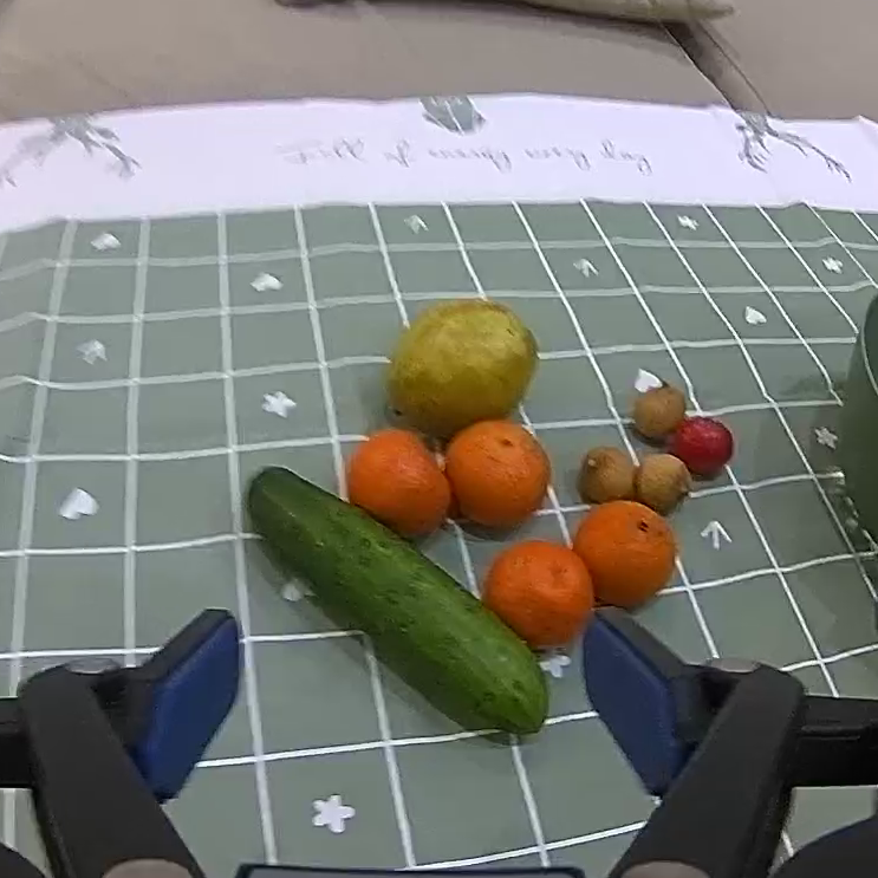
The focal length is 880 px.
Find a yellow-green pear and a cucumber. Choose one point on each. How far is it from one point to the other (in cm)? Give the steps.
Yellow-green pear: at (460, 368), depth ≈ 38.3 cm
Cucumber: at (395, 598), depth ≈ 32.1 cm
Difference in the image plane ≈ 9.2 cm
Depth difference = 38.3 - 32.1 = 6.2 cm
Total distance = √(difference in the image plane² + depth difference²) = √(9.2² + 6.2²) = 11.1 cm
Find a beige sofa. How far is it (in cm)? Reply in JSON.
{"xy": [140, 32], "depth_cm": 73.0}
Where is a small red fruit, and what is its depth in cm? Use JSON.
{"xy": [702, 444], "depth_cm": 40.8}
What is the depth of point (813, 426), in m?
0.446
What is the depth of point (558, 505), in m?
0.399
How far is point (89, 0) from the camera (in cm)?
78.7
